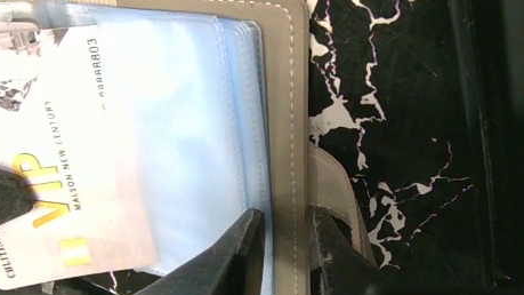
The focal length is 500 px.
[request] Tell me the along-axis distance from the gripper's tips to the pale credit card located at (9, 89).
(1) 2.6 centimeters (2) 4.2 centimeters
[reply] 1
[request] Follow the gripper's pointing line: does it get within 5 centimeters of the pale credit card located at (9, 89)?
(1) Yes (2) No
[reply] 2
